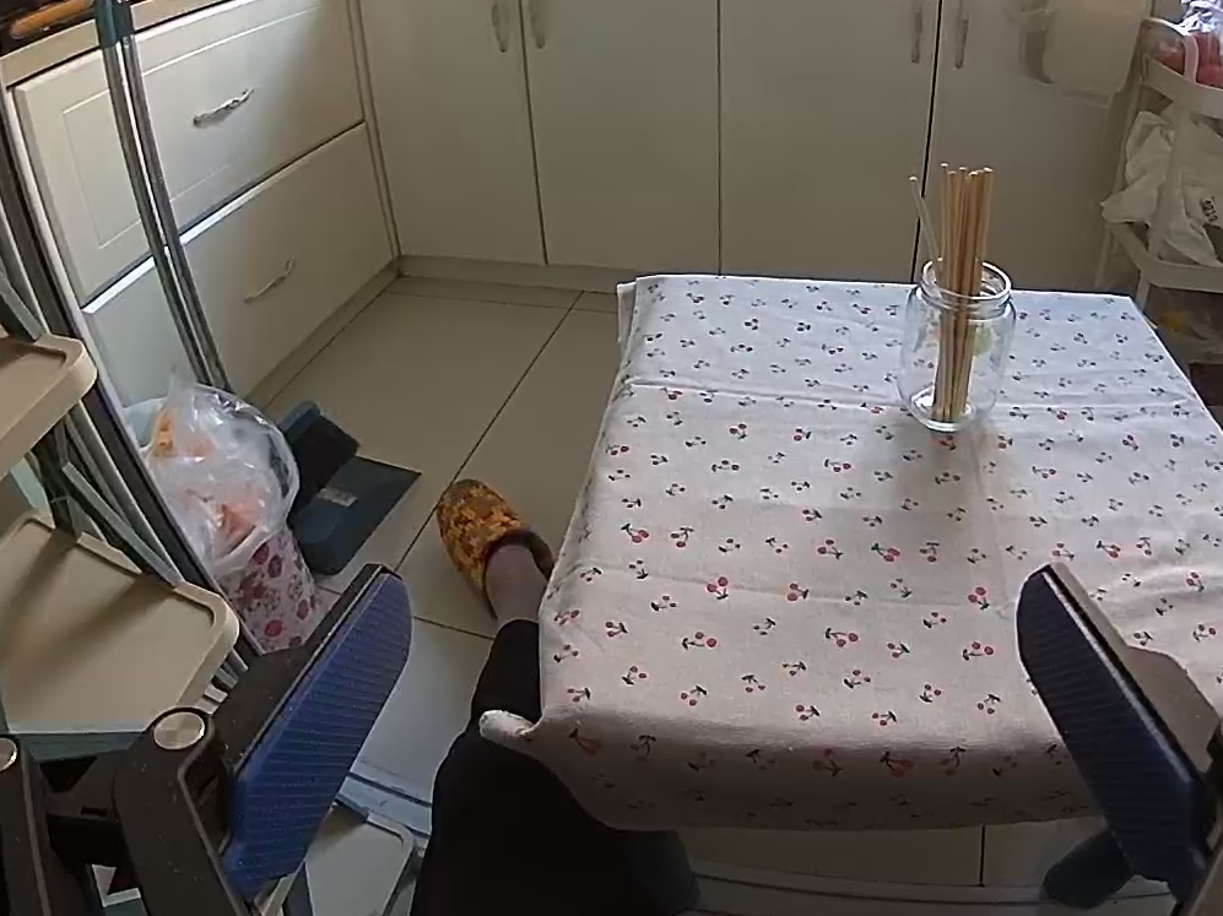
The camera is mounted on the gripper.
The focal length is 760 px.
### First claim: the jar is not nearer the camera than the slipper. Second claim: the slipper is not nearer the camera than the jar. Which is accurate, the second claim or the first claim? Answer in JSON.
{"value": "the second claim"}

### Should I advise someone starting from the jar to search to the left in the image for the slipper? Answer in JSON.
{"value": "yes"}

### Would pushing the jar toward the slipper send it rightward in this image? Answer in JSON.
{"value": "no"}

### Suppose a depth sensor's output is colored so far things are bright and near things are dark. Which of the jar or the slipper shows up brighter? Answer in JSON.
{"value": "the slipper"}

